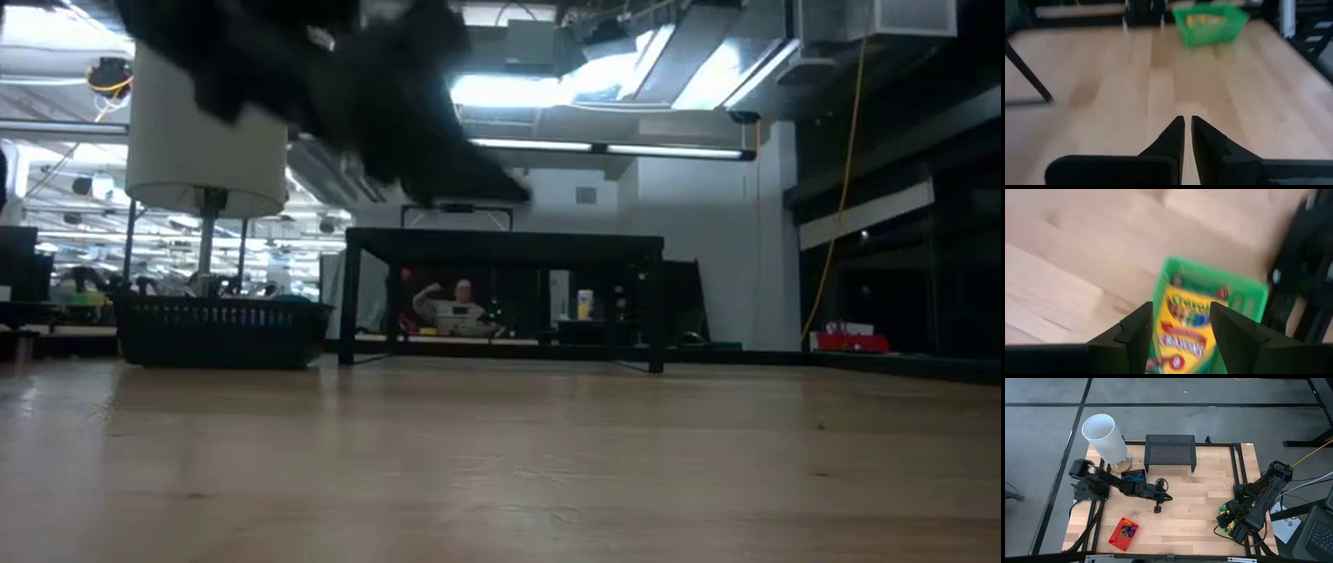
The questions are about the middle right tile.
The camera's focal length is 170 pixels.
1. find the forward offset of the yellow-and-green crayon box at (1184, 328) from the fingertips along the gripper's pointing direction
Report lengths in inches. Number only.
2.4
